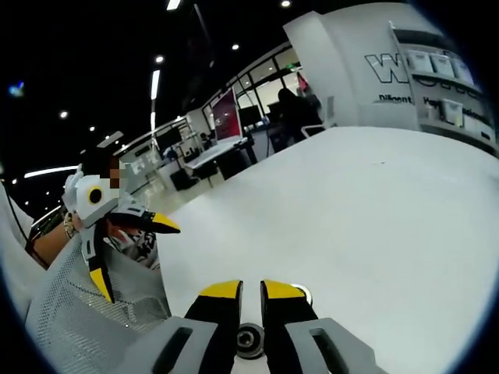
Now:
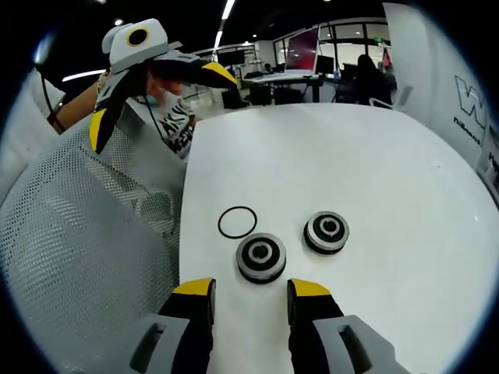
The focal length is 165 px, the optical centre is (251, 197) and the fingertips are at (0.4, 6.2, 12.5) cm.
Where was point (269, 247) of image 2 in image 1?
[250, 333]
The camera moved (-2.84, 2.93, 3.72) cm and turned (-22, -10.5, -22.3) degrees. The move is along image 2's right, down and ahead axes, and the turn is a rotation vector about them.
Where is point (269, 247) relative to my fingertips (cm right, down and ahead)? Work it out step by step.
Same point in image 1: (250, 333)
Lens distortion: too large to triangulate
Depth ≈ 13.2 cm
Right of the camera = (x − centre x) × depth ÷ focal length = (269 − 251) × 13.2 ÷ 165 = 1.4 cm
Down from the camera = (y − centre y) × depth ÷ focal length = (247 − 197) × 13.2 ÷ 165 = 4.0 cm
From the fingertips = (right, down, depth) − fingertips = (1.4, 4.0, 13.2) − (0.4, 6.2, 12.5) = (1.0, -2.2, 0.7) cm
Between the fingers? no
